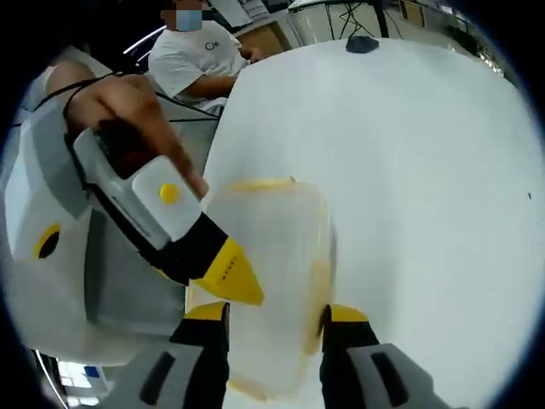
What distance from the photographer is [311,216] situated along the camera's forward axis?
18.9cm

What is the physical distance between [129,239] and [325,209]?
0.616 feet

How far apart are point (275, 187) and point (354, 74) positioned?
264 millimetres

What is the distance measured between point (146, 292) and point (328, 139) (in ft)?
1.18

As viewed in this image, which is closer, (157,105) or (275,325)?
(157,105)

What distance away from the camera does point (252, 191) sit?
0.23 meters

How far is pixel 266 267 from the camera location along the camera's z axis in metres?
0.19

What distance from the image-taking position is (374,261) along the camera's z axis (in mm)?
149

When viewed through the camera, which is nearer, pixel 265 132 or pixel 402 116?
pixel 402 116

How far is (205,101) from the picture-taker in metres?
0.62

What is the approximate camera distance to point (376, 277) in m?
0.14

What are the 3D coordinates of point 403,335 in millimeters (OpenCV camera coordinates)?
(126, 115, 111)

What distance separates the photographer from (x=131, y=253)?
0.22 m

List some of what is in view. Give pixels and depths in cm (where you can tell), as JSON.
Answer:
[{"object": "container", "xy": [272, 247], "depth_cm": 19.8}, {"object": "white shirt", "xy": [196, 55]}]

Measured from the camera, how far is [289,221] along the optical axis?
199 millimetres

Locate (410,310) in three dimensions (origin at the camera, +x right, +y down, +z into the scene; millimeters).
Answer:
(132, 90, 116)

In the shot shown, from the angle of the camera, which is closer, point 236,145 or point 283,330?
point 283,330
